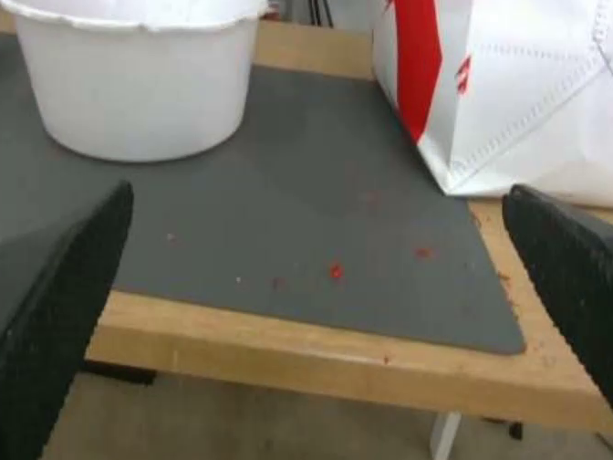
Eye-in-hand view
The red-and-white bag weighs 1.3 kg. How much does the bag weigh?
The bag weighs 1.3 kg.

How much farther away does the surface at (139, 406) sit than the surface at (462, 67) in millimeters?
823 mm

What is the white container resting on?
A dark grey mat

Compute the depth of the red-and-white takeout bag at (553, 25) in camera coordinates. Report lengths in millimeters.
329 mm

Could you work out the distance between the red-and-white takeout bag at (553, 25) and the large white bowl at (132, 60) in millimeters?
310 mm

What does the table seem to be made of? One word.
Wood

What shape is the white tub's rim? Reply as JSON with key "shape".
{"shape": "round"}

